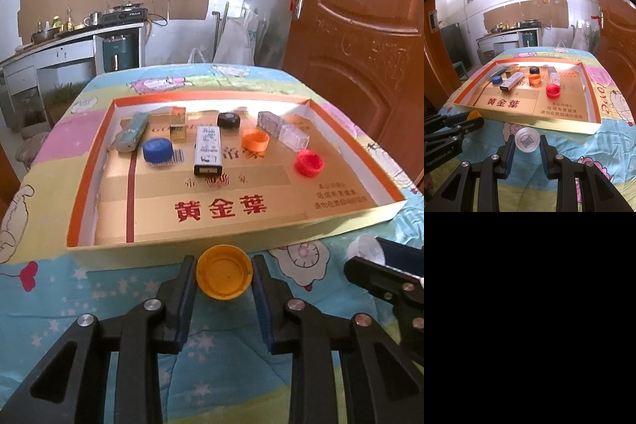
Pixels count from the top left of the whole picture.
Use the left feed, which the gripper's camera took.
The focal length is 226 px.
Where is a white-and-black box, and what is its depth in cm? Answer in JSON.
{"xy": [207, 151], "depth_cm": 20.8}
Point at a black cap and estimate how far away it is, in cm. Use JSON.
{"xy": [228, 120], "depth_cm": 26.9}
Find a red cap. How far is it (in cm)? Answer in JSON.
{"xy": [309, 163], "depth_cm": 23.4}
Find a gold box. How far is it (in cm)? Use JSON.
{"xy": [177, 121], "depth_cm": 24.0}
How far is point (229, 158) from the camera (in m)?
0.225
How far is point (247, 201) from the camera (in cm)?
19.4
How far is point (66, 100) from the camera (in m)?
1.305
